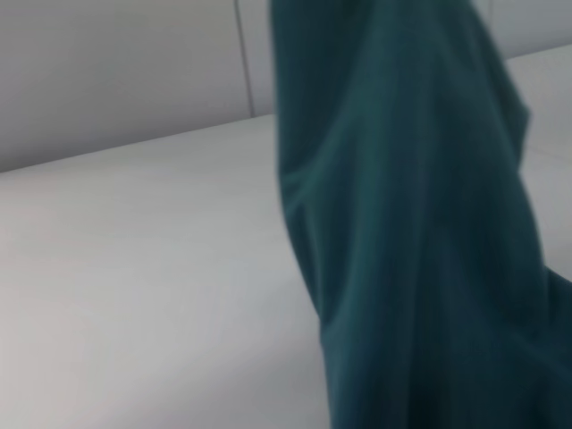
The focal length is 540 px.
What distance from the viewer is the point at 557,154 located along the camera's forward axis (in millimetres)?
502

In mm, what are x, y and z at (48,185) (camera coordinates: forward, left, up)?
(569, 253, 33)

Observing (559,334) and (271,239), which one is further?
(271,239)

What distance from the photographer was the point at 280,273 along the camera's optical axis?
0.37m

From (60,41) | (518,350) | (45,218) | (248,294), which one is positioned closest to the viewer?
(518,350)

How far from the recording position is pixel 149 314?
34.5 cm

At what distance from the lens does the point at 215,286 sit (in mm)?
366

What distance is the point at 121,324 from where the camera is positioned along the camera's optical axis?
0.34 m

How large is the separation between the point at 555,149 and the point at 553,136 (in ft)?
0.12

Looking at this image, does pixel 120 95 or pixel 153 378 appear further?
pixel 120 95

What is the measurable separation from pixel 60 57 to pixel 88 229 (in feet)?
0.85

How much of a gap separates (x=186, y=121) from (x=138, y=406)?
0.48 meters

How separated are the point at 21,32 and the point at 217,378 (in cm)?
48.8

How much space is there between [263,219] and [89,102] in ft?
1.07

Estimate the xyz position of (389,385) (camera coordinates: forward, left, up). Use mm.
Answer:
(261, -47, -81)

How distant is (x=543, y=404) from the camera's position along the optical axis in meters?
0.25

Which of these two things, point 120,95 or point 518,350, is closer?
point 518,350

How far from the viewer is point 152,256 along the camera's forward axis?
412mm

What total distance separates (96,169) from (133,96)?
11.9 centimetres

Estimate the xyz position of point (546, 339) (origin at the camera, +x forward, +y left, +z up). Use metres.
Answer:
(0.279, -0.130, -0.062)

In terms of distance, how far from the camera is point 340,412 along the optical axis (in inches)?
10.09

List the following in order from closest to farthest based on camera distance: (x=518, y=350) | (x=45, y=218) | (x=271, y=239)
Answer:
(x=518, y=350), (x=271, y=239), (x=45, y=218)

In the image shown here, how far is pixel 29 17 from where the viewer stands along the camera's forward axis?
590 millimetres
